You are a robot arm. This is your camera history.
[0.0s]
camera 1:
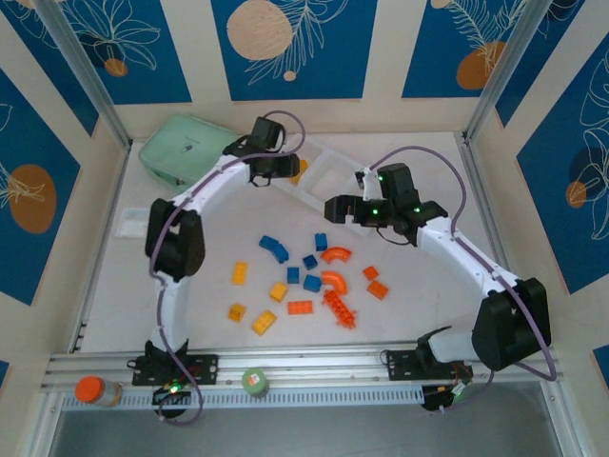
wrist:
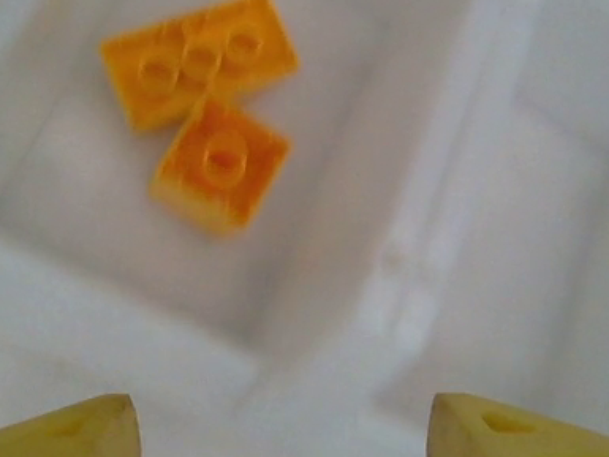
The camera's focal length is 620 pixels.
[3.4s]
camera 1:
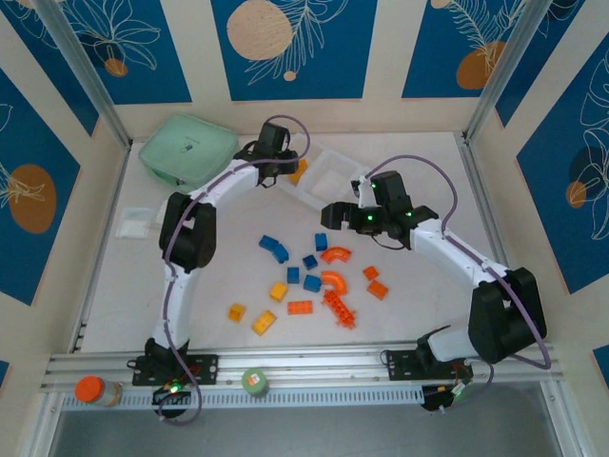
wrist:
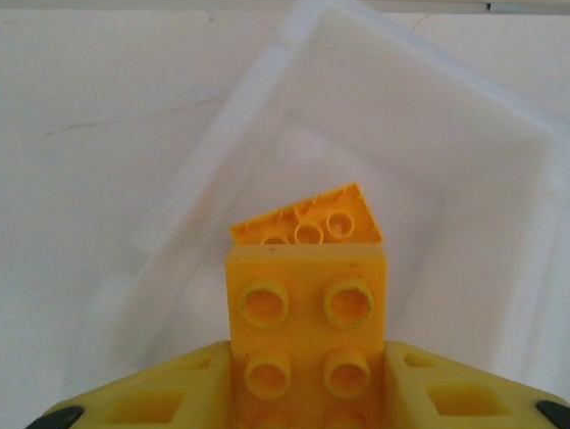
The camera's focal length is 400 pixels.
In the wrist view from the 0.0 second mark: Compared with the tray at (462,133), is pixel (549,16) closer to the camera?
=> No
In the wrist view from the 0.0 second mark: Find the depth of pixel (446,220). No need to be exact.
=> 7 inches
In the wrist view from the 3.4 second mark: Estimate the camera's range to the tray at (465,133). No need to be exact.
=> 7 inches
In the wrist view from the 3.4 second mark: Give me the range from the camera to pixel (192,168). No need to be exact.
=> 5 inches
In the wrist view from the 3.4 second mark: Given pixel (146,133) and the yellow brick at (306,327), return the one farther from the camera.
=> Pixel (146,133)
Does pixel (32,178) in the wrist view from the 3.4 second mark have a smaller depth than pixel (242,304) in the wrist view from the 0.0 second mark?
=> Yes
